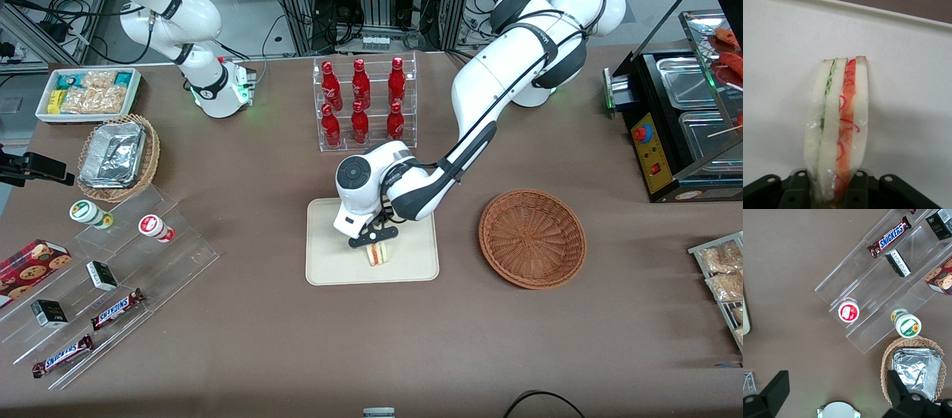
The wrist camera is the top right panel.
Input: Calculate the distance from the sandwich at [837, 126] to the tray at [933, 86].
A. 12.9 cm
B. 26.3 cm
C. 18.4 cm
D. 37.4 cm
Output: A
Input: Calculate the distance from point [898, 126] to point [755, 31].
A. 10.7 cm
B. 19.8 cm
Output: B
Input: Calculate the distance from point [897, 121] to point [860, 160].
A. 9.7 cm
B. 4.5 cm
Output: A
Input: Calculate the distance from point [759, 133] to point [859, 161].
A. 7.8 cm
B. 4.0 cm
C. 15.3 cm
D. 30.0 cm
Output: C
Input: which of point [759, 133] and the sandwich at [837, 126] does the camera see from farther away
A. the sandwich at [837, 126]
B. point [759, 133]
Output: B
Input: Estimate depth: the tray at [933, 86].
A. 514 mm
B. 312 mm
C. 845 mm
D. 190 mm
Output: D
